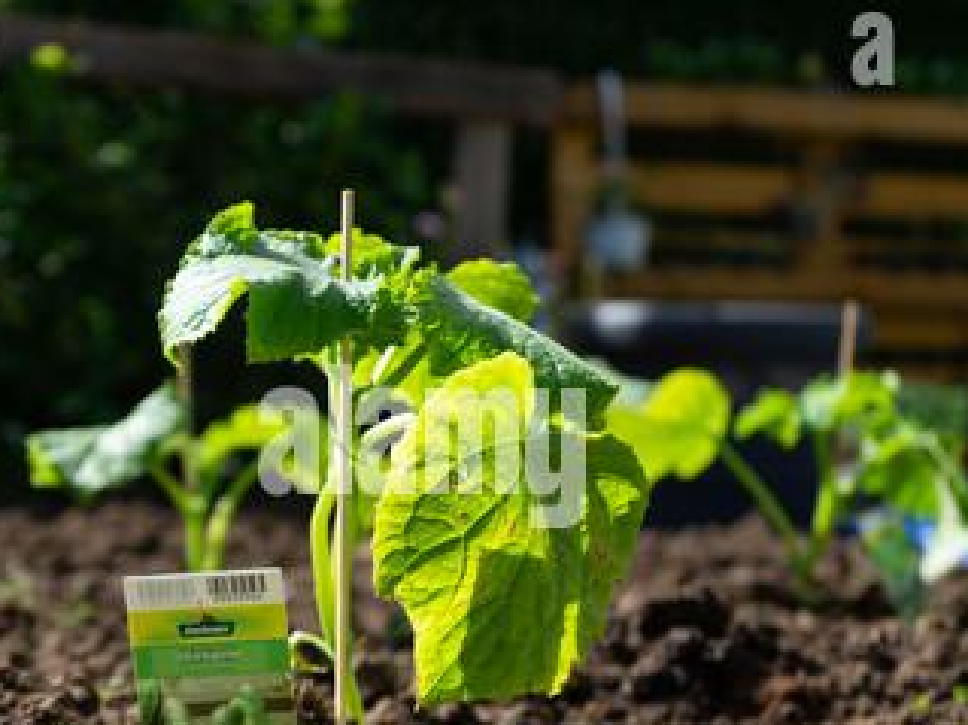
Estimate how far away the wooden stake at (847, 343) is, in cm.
341.9
